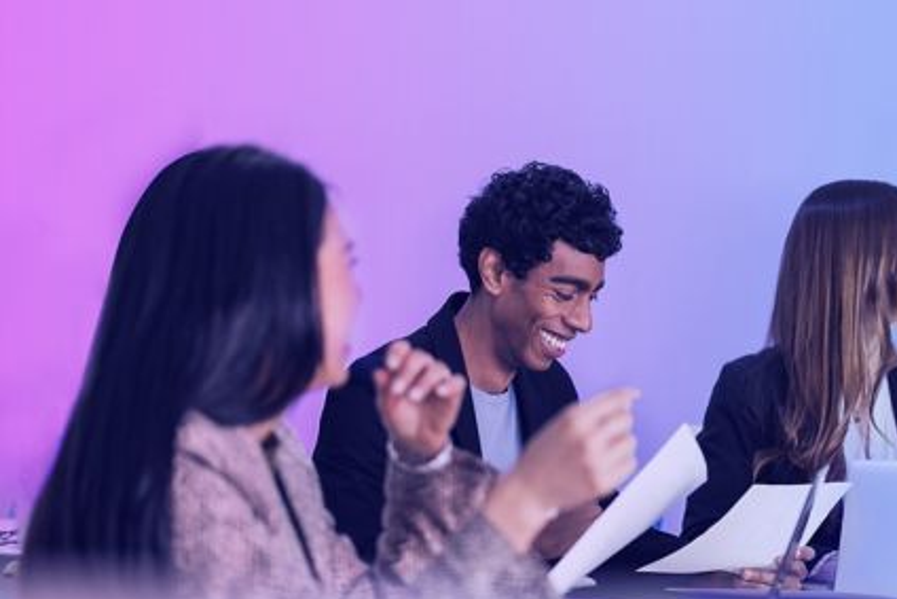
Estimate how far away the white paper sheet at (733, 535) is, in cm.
430.7
